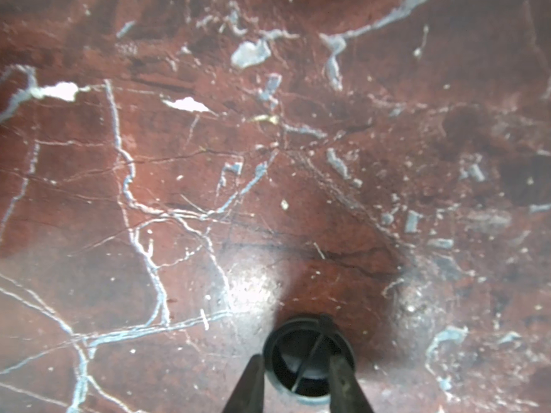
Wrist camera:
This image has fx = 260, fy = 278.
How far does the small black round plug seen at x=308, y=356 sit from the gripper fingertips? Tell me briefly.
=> I estimate 9 millimeters.
